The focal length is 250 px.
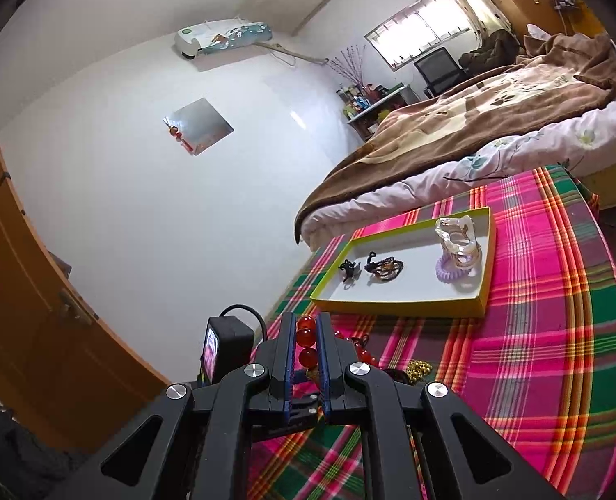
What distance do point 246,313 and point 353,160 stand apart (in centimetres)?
109.8

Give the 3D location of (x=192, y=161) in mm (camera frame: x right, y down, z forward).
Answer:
(-755, -587, 1462)

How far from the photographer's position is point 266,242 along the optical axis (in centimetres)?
171.6

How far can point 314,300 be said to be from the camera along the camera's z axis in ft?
1.337

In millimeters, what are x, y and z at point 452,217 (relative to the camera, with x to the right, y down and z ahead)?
(206, -47, 315)

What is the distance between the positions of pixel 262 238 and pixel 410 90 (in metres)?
2.217

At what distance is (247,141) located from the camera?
1743mm

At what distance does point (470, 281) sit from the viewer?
0.248 metres

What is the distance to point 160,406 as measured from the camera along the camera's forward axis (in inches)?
2.06

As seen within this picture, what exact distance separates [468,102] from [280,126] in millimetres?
1511

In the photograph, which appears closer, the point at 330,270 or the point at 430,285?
the point at 430,285

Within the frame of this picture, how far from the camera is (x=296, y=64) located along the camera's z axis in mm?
2263

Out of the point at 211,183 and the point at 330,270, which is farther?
the point at 211,183

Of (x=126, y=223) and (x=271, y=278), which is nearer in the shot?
(x=126, y=223)

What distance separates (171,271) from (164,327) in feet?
1.061

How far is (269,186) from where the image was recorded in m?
1.805

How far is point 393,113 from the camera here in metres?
1.746

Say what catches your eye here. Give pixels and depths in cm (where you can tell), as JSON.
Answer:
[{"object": "wooden door", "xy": [26, 293]}, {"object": "tray", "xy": [408, 306], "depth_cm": 26.3}, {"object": "red bead bracelet", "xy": [306, 343]}]
